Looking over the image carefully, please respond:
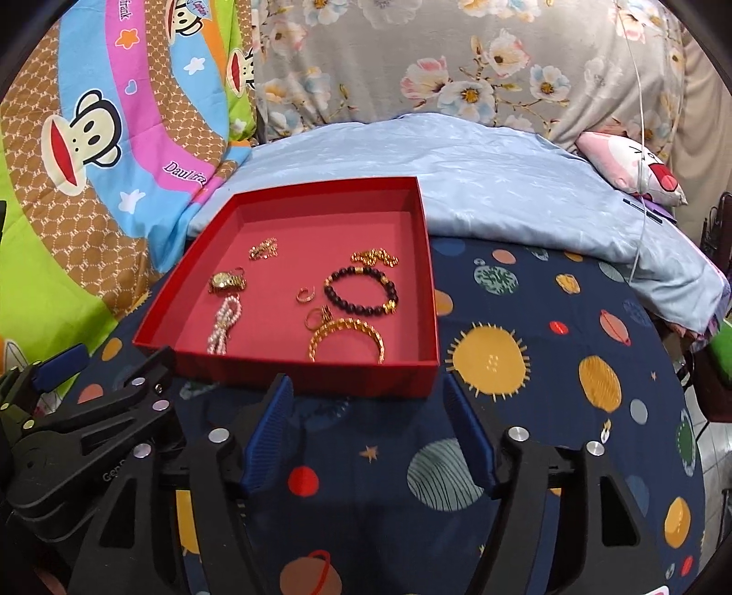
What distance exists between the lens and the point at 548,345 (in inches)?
8.23

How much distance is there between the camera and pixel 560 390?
0.176 meters

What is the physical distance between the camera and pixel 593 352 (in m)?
0.198

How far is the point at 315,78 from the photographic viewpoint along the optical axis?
0.795m

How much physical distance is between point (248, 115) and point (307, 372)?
0.962m

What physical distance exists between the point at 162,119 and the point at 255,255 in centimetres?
51.9

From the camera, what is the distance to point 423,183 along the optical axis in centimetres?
42.4

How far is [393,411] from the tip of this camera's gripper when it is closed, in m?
0.061

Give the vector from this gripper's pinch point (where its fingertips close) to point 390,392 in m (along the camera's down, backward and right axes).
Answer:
(0.017, -0.048, 0.013)

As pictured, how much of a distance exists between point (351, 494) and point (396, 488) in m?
0.027

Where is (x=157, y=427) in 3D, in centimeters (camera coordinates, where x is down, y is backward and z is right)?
(4.1, -7.2, -7.3)

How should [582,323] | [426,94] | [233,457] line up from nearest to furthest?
[233,457], [582,323], [426,94]

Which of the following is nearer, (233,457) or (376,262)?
(233,457)

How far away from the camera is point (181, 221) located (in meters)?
0.381

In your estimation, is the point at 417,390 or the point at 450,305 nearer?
the point at 417,390

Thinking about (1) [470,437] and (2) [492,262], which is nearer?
(1) [470,437]

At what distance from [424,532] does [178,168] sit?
2.222 ft

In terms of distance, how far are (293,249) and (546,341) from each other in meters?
0.276

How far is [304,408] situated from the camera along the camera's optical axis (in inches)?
7.16

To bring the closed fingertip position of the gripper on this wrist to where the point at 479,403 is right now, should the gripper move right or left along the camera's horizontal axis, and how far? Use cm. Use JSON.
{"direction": "right", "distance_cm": 3.7}

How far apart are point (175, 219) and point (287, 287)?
28.7 cm

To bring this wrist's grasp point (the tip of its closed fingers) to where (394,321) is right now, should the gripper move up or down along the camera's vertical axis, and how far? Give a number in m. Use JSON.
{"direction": "up", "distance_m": 0.025}

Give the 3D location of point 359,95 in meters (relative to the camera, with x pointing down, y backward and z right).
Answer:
(-0.804, -0.851, -0.030)

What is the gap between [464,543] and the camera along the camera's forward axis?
11.1 cm

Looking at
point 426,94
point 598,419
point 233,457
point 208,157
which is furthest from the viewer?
point 426,94

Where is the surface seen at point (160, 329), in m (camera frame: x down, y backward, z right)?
(0.020, -0.211, -0.192)

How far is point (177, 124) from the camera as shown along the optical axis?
0.454 metres
